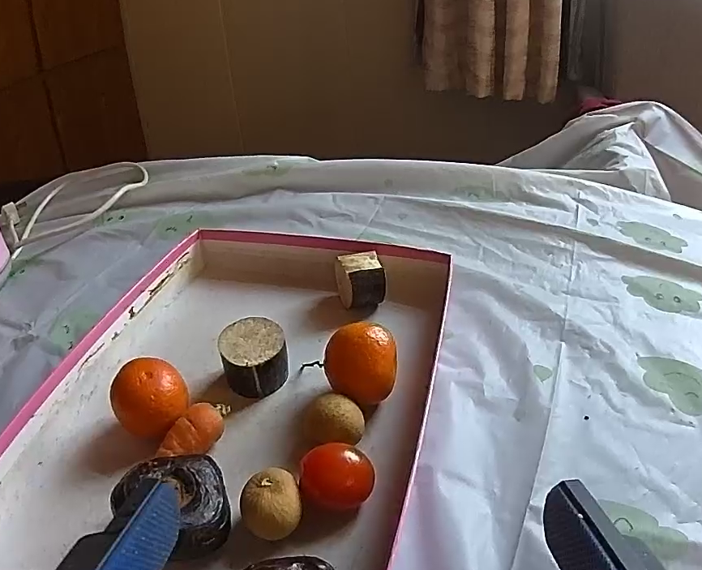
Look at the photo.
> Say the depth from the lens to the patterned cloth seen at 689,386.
23.8 cm.
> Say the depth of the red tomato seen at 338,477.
18.2 cm.
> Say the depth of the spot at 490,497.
19.3 cm.
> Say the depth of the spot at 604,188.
44.6 cm.
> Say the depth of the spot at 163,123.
162.5 cm.
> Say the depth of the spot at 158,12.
139.0 cm.
